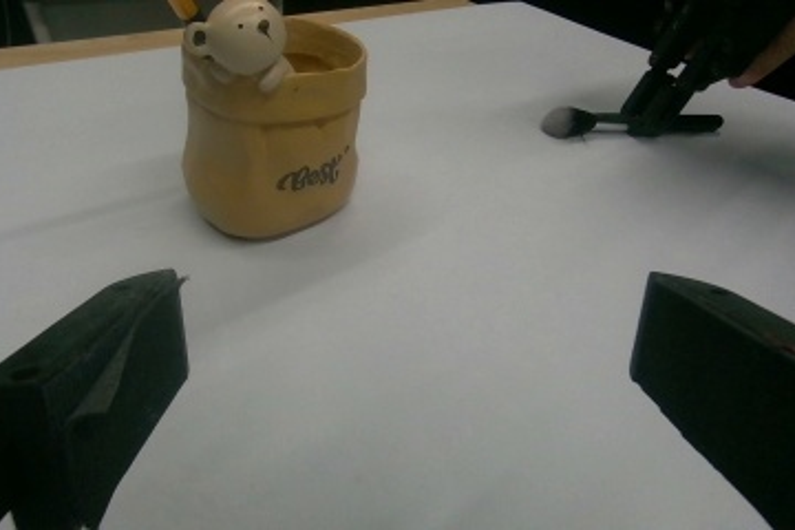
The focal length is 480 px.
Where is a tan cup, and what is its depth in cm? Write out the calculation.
Location: (270, 151)
Endpoints: (188, 128), (356, 128)
Apparent span = 356 - 188 = 168 px
Actual span ≈ 7.3 cm
Depth = focal length · actual span / apparent span = 480 · 7.3 / 168 = 20.9 cm
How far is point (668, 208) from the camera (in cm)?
28.7
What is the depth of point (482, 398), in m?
0.18
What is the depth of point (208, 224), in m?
0.23
